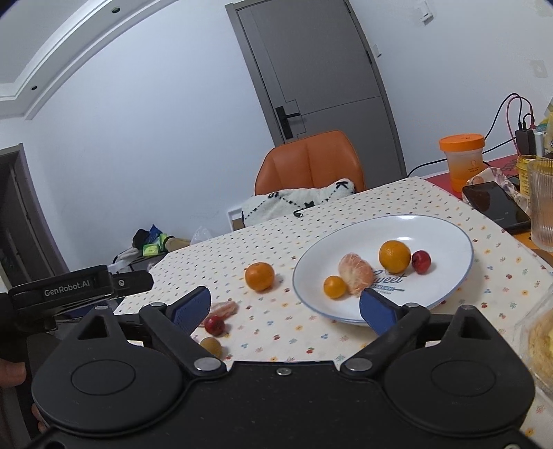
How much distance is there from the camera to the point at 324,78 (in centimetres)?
155.6

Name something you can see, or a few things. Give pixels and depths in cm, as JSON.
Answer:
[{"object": "red fruit", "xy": [421, 261], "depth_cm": 25.3}, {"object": "orange-lidded cup", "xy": [462, 161], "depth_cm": 39.4}, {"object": "small kumquat", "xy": [334, 287], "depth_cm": 27.0}, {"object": "white plate", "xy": [446, 238], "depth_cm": 26.2}, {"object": "phone", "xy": [494, 207], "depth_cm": 29.6}]

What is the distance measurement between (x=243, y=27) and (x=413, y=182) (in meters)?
1.690

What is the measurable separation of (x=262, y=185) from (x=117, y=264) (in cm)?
159.0

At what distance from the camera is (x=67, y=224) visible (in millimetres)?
1964

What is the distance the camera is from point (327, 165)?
100.4 cm

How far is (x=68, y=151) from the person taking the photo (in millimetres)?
1705

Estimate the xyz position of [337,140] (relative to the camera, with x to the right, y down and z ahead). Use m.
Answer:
(0.212, -0.347, 0.962)

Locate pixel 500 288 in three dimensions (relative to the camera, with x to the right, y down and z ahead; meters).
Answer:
(0.220, 0.061, 0.188)

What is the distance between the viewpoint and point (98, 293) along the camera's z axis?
144 millimetres

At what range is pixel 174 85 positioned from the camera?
1575 millimetres

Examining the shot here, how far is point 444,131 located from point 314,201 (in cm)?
80.1

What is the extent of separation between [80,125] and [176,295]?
2.279 m

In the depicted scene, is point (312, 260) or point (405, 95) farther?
point (405, 95)

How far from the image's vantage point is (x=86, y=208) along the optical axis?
1.904 meters

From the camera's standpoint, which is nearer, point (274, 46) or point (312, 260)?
point (312, 260)

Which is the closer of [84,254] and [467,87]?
[467,87]

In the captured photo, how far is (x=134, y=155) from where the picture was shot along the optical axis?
175.2cm
